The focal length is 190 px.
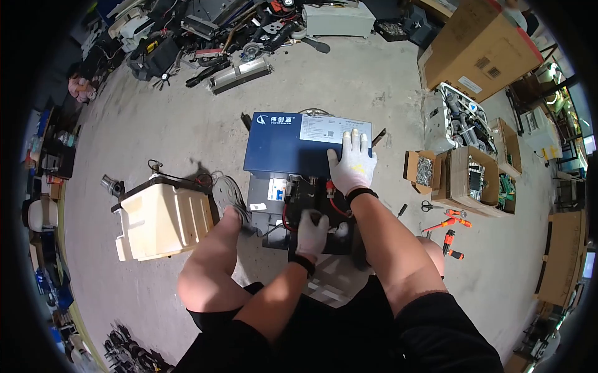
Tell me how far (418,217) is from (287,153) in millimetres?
737

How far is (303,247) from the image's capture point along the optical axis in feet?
1.509

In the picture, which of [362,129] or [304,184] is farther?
[304,184]

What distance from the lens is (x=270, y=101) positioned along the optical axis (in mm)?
921

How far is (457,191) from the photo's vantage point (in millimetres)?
613

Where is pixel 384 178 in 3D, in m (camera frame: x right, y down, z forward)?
(0.405, -0.041, 0.848)

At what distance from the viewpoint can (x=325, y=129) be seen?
0.511m

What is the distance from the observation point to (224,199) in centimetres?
76.5

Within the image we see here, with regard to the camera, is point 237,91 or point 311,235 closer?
point 311,235

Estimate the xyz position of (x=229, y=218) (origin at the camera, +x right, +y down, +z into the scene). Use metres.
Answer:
(-0.261, 0.116, 0.679)

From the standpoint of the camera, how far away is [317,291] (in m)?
0.750

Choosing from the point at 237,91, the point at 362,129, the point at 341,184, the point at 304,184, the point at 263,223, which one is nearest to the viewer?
the point at 341,184

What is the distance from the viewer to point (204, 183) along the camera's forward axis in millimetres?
754

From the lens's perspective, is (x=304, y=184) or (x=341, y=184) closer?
(x=341, y=184)

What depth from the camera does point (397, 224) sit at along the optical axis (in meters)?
0.304

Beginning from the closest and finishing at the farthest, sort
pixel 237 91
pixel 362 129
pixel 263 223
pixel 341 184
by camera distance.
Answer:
pixel 341 184 → pixel 362 129 → pixel 263 223 → pixel 237 91

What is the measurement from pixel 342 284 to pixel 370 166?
1.920 ft

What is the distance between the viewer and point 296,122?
20.31 inches

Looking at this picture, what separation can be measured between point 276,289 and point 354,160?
1.164 feet

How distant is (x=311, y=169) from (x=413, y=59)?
116.7cm

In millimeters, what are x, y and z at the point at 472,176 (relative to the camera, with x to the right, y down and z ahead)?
(799, -65, 616)

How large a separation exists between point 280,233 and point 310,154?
0.332m

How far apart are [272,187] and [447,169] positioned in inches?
31.00
